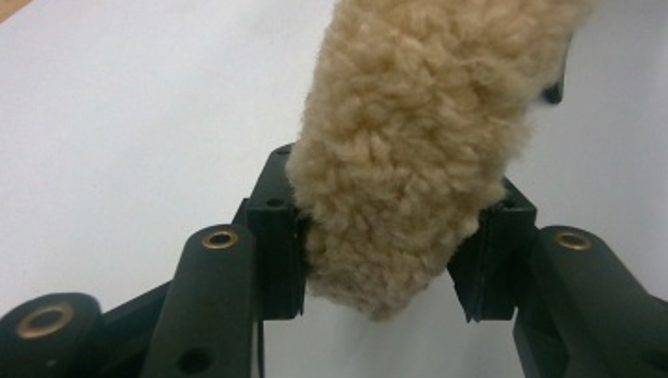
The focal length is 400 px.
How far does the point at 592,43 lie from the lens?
0.188 m

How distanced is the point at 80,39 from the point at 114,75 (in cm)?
6.1

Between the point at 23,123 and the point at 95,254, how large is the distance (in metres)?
0.121

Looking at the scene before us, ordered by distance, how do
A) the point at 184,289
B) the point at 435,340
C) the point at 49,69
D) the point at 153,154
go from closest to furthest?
the point at 184,289, the point at 435,340, the point at 153,154, the point at 49,69

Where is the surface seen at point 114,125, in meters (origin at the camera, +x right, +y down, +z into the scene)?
(-0.119, -0.035, 0.222)

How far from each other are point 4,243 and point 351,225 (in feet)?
0.624

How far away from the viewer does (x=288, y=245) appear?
82mm

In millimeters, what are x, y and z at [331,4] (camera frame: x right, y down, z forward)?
(-1, -113, 249)

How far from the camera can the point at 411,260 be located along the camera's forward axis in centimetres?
7.9

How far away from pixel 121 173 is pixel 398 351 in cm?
15.6

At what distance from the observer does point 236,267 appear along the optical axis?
6.9cm

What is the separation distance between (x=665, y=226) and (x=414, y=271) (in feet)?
0.366

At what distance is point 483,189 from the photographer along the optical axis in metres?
0.073

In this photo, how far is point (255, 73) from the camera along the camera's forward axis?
0.737ft

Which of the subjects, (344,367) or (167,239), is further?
(167,239)

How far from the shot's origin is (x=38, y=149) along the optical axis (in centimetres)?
22.3

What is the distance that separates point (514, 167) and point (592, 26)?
0.098 m

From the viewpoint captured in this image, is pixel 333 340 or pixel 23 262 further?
pixel 23 262

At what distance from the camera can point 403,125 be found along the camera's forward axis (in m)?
0.070

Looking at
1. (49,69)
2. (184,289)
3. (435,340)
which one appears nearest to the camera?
(184,289)

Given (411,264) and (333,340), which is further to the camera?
(333,340)

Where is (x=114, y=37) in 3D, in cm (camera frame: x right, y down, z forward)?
(-14.7, -10.1, 27.6)

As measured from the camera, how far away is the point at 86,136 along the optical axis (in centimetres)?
22.1
